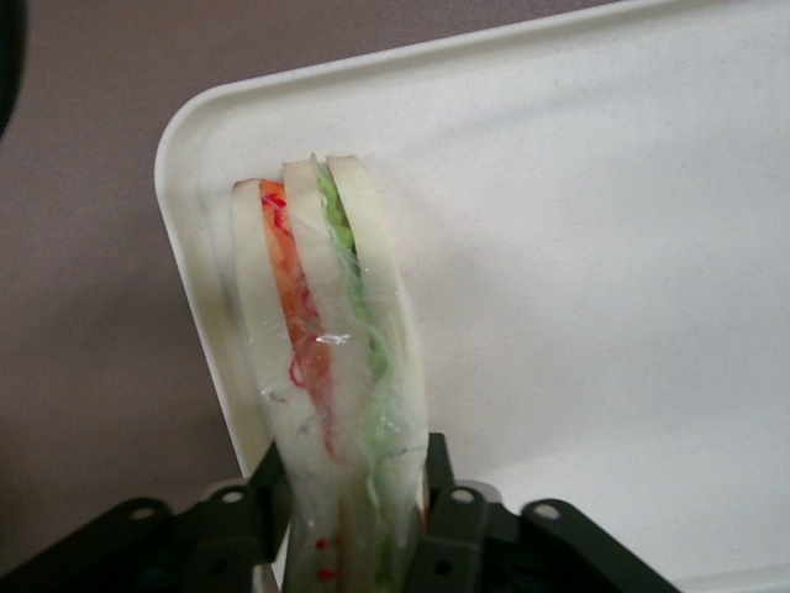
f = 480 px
- tool-frame planar end effector move to the sandwich at pixel column 331, row 371: left 5 millimeters and up 41 millimeters
